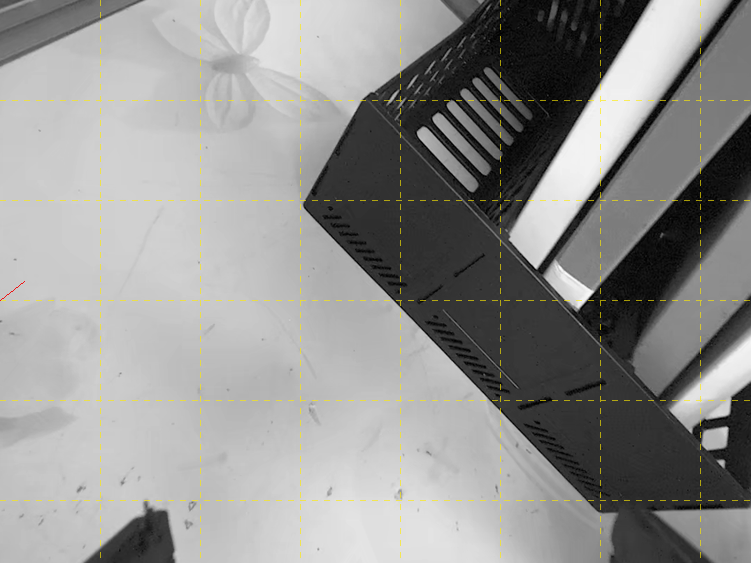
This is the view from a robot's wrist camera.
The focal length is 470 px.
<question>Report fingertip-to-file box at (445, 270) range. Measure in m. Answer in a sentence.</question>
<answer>Measured from the fingertips, the file box at (445, 270) is 0.16 metres away.</answer>
